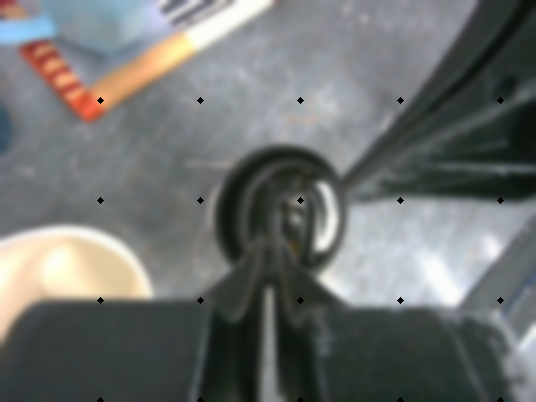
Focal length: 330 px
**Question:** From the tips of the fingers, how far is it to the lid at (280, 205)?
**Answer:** 4.6cm

